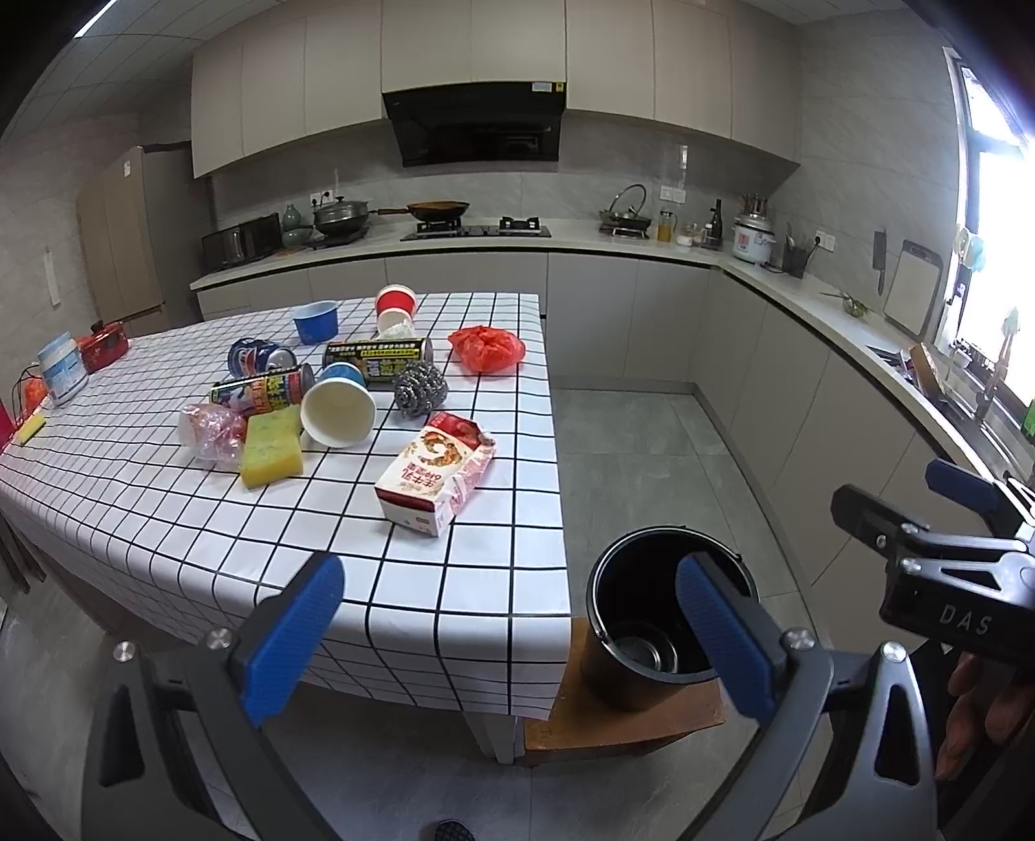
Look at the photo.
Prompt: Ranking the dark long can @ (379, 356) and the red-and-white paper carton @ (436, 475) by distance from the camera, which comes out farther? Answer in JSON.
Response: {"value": "dark long can"}

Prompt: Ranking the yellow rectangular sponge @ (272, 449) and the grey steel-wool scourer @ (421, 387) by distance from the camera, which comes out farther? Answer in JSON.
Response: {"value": "grey steel-wool scourer"}

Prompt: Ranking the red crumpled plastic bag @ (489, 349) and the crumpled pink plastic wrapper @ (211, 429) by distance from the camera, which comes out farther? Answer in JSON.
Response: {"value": "red crumpled plastic bag"}

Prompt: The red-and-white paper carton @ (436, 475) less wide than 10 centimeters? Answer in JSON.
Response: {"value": true}

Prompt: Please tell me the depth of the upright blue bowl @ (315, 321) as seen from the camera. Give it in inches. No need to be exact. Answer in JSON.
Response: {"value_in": 22}

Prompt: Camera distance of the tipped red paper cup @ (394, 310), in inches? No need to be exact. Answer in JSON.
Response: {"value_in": 21}

